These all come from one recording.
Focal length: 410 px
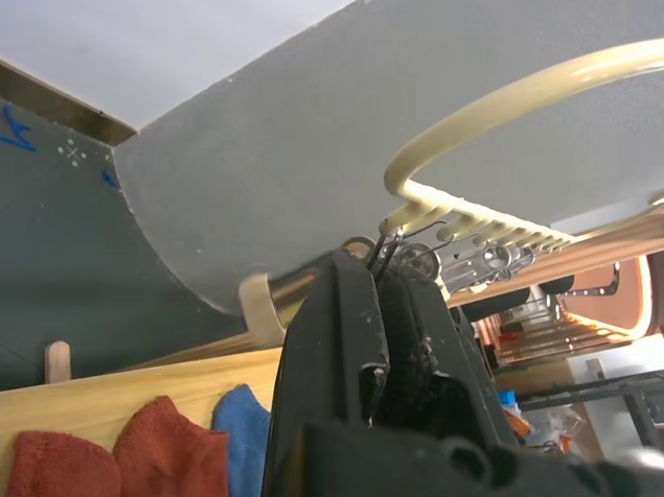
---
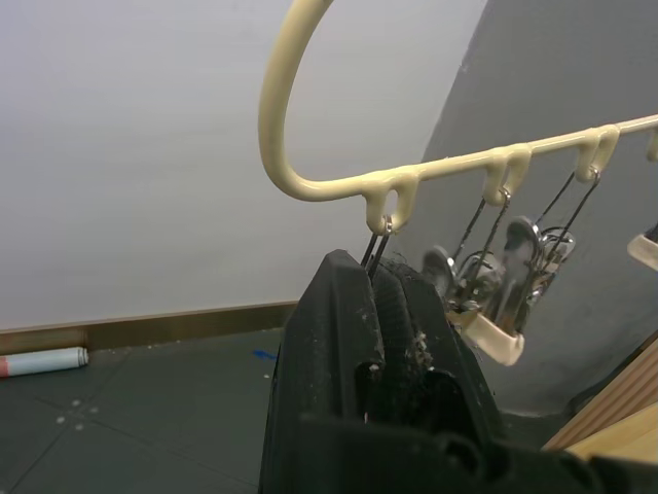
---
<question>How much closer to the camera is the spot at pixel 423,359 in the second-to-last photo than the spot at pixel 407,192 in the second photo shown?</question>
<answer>35 mm</answer>
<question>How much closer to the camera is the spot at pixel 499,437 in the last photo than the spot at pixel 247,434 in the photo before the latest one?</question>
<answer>283 mm</answer>
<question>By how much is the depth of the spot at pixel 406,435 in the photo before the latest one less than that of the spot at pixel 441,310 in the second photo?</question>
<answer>26 mm</answer>
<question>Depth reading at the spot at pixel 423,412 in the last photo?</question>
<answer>About 65 mm</answer>
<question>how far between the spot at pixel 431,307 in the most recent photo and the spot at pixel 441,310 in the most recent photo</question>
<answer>About 2 mm</answer>
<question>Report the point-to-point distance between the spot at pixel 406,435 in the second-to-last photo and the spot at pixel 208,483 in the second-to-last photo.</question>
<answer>About 299 mm</answer>
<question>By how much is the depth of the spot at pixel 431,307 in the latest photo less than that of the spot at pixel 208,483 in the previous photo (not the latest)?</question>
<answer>216 mm</answer>
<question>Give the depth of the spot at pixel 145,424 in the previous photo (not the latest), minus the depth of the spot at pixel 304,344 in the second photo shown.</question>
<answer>214 mm</answer>
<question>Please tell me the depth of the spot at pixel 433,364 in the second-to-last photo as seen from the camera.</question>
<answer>About 63 mm</answer>
